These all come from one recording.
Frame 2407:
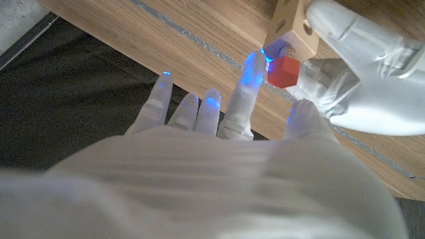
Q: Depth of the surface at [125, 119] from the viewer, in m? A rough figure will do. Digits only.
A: 0.52
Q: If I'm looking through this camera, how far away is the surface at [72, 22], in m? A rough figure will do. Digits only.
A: 0.51
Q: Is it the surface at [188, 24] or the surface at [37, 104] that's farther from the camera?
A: surface at [37, 104]
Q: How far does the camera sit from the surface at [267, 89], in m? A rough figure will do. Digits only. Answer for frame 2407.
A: 0.42
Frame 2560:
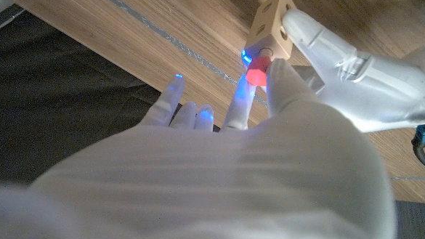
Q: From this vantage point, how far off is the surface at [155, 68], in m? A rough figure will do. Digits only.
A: 0.48
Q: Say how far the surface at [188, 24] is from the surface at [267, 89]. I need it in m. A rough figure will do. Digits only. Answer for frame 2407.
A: 0.24
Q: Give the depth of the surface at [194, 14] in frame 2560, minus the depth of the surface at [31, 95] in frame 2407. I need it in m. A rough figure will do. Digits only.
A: -0.16
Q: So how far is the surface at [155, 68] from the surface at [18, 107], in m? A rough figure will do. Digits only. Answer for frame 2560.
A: 0.37
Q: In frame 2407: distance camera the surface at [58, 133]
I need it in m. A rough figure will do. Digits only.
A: 0.46
